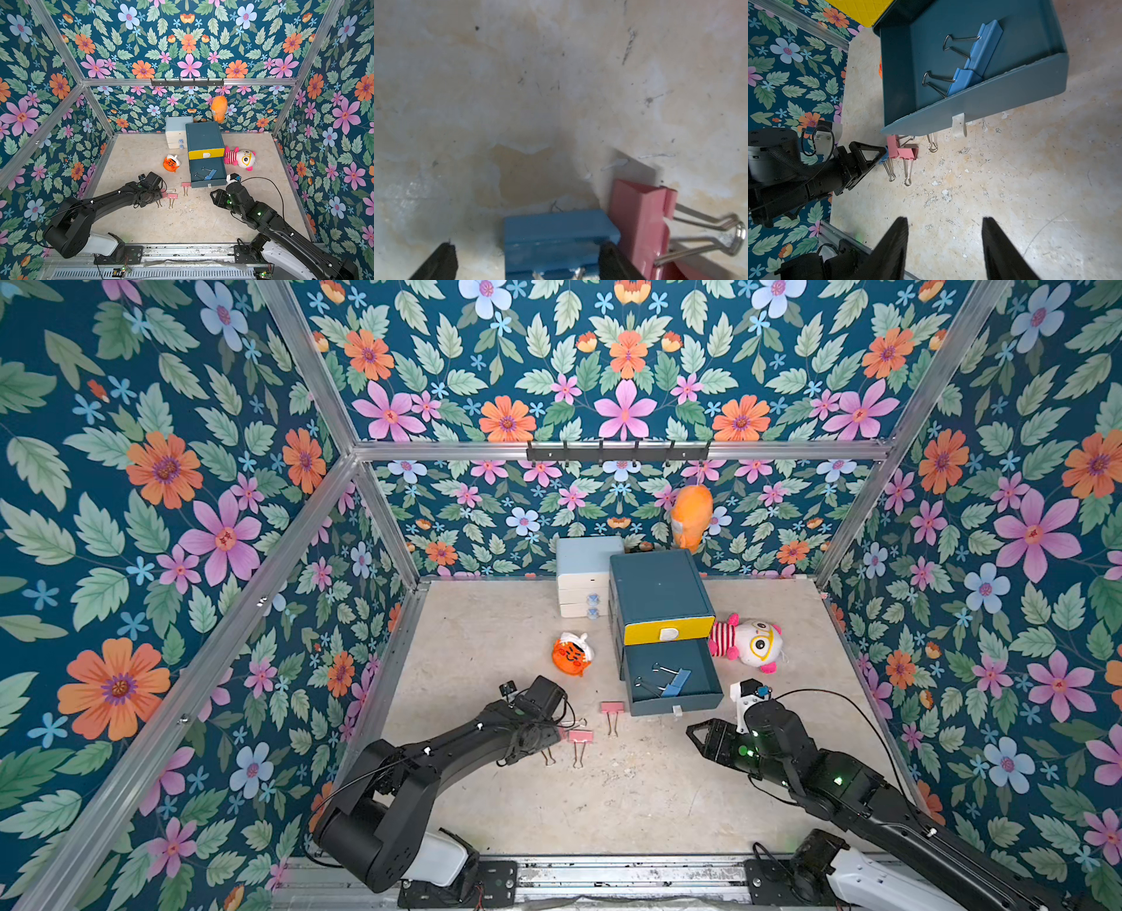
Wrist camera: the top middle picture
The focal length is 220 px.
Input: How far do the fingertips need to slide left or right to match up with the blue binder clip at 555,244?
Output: Looks like 10 millimetres right.
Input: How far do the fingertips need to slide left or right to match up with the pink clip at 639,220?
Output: Looks like 49 millimetres right.
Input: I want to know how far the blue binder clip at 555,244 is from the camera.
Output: The camera is 93 millimetres from the blue binder clip at 555,244.
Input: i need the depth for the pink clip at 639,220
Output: Maybe 98 millimetres.
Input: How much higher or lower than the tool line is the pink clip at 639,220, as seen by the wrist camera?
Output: Roughly 9 millimetres up.
